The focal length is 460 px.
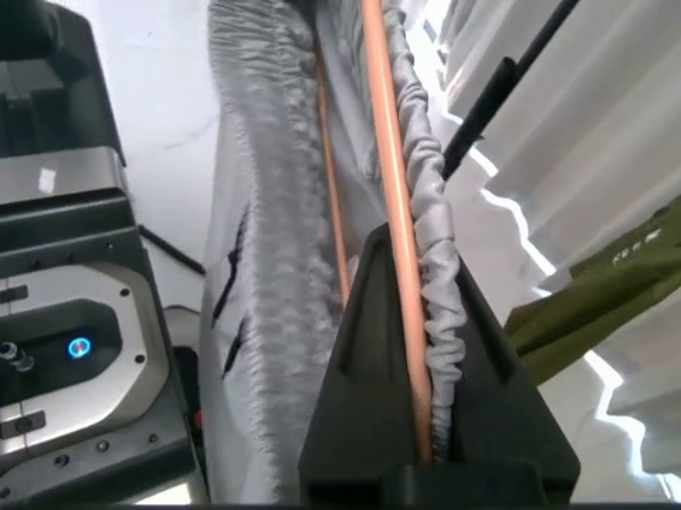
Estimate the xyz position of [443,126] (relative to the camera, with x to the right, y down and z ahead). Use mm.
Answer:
(401, -497, 1745)

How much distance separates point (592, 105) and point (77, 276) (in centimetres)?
139.0

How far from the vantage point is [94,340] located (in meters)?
0.391

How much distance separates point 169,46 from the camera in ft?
5.142

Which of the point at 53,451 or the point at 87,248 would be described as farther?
the point at 87,248

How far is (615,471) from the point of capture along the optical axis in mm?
1238

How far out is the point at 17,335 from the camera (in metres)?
0.376

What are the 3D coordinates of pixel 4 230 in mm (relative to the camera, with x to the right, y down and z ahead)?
(-286, -21, 406)

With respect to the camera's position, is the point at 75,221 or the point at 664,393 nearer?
the point at 75,221

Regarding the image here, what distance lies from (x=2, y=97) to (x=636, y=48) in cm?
136.5

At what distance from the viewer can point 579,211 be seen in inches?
54.54

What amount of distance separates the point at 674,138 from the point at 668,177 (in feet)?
0.329

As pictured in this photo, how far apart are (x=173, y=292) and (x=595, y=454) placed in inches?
48.92

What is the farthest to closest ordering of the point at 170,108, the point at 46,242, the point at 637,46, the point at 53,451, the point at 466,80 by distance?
the point at 466,80 > the point at 170,108 > the point at 637,46 > the point at 46,242 > the point at 53,451

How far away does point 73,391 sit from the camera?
35.5 cm

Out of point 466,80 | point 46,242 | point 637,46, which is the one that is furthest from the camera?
point 466,80

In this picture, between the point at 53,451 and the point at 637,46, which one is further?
the point at 637,46

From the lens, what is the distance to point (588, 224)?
4.472 ft

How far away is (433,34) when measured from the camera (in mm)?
1985

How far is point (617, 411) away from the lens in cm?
131.6

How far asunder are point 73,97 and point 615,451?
4.990ft

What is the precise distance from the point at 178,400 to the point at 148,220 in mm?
958

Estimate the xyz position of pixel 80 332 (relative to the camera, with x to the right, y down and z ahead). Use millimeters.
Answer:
(-216, 64, 393)
